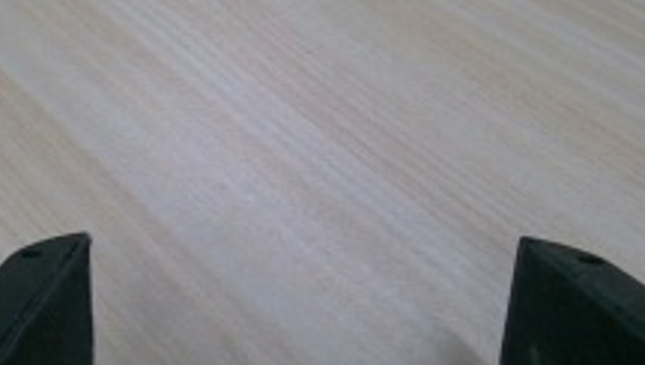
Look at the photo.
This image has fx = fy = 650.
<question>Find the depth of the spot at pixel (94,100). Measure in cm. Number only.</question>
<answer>14.1</answer>
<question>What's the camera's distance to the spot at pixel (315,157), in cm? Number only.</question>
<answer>13.4</answer>
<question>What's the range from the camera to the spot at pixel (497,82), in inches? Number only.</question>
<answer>5.8</answer>
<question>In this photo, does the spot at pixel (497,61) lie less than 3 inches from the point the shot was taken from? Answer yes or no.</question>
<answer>no</answer>
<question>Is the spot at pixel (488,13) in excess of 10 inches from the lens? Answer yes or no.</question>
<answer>no</answer>
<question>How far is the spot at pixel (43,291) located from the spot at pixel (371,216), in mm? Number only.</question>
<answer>70</answer>
